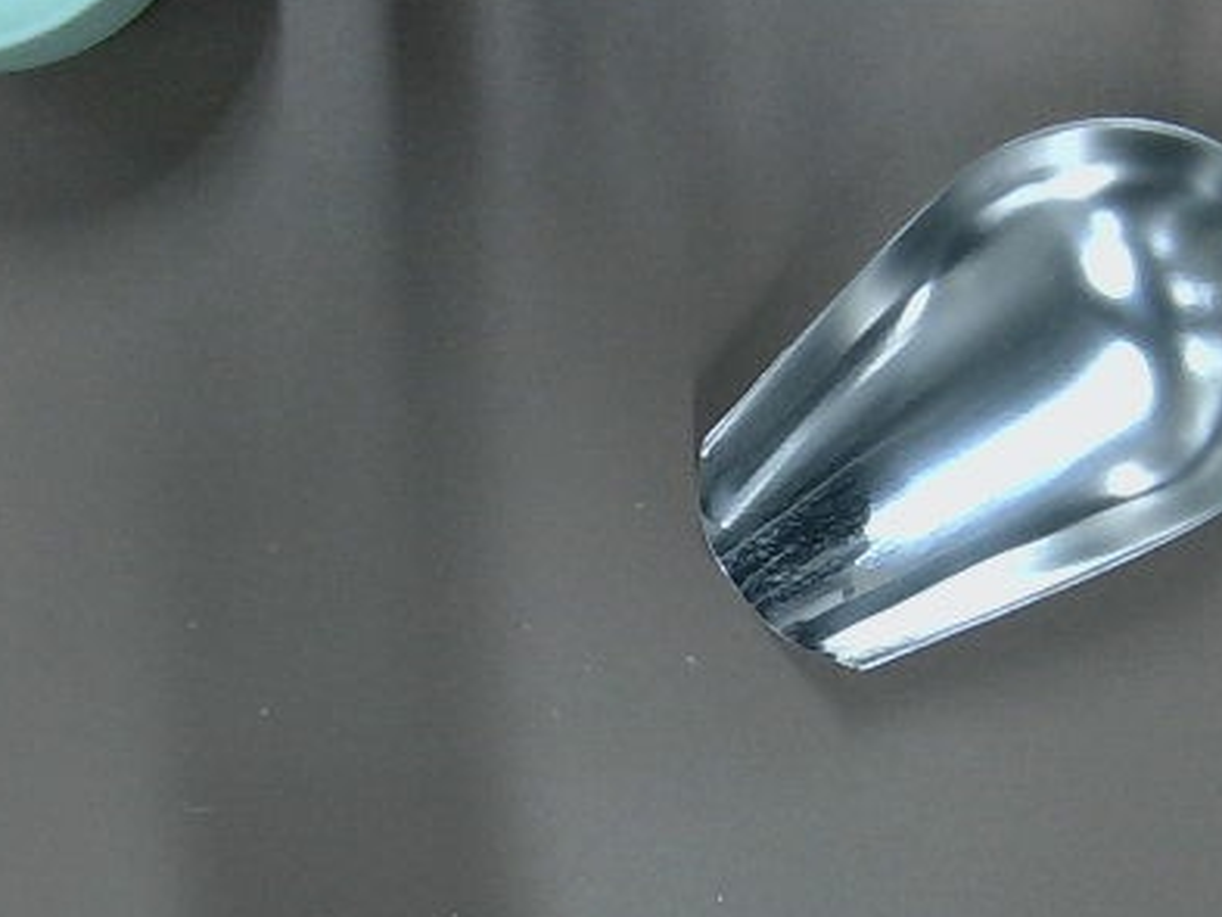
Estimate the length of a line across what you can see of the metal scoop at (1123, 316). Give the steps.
Actual size: about 9.7 cm
Endpoints: (1032, 134), (1221, 512)
Size in pixels = sqrt((1221 - 1032)^2 + (512 - 134)^2) = 423 px
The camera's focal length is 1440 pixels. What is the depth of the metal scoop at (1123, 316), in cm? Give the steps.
Depth = focal length * actual size / size in pixels = 1440 * 9.7 / 423 = 33.0 cm
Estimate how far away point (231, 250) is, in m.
0.386
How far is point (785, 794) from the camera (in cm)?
37.5
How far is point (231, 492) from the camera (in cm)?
38.8
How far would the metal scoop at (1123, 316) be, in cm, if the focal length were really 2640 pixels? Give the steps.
Depth = focal length * actual size / size in pixels = 2640 * 9.7 / 423 = 60.5 cm
